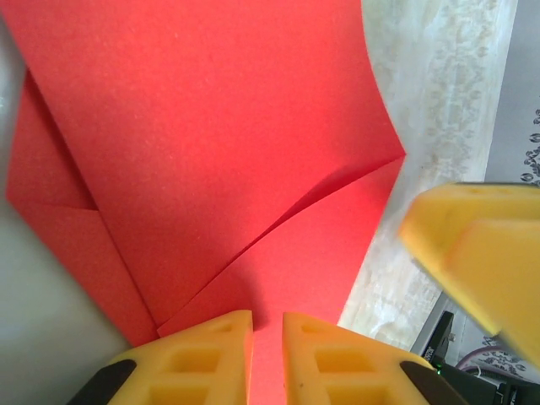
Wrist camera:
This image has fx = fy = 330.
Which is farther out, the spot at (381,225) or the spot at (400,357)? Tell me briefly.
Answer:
It's the spot at (381,225).
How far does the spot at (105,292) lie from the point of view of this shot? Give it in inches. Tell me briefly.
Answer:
Somewhere near 2.5 inches.
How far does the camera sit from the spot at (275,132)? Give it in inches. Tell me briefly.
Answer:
Looks like 3.6 inches.
